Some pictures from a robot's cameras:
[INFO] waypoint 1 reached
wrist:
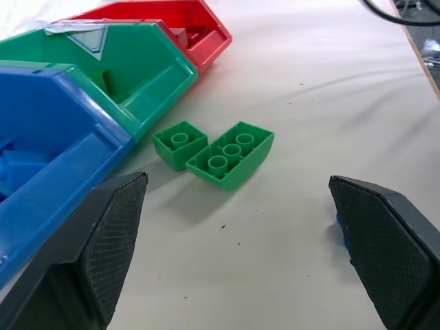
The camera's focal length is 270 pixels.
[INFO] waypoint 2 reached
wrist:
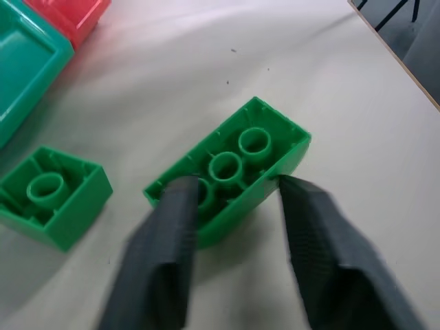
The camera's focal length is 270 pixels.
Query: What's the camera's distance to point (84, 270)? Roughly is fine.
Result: 10 cm
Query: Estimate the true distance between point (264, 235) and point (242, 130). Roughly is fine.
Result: 4 cm
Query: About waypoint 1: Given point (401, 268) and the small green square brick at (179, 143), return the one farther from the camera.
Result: The small green square brick at (179, 143)
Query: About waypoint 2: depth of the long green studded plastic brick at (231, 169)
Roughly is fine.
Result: 10 cm
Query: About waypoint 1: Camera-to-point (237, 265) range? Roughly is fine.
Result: 14 cm
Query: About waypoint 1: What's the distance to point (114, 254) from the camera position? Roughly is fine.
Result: 7 cm
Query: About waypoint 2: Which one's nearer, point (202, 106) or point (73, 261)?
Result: Point (73, 261)
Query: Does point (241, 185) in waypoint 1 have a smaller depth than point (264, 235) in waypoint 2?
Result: No
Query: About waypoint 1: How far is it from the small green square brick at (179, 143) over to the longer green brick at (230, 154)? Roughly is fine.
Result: 4 cm
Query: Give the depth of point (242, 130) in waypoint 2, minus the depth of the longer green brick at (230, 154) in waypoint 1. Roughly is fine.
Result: -7 cm
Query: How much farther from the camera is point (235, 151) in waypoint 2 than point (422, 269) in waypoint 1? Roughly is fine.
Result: 5 cm
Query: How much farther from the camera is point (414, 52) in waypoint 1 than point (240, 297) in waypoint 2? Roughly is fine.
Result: 22 cm
